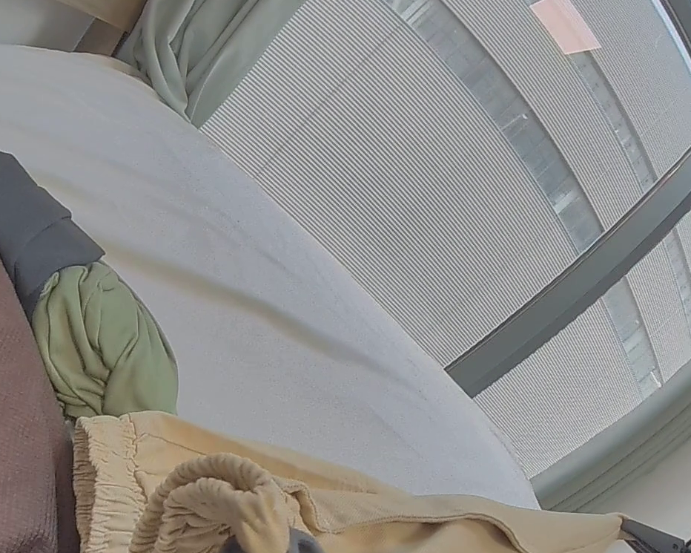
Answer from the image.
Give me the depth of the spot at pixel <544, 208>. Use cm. Estimated at 134.6 cm.
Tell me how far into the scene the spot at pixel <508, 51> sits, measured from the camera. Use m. It's about 1.131 m away.
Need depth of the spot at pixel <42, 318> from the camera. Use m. 0.168 m, roughly.
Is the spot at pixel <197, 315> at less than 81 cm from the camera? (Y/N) Y
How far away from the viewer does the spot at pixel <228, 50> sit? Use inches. Roughly 35.9 in from the viewpoint.
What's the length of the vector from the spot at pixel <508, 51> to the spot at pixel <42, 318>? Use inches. 54.9 in or so.
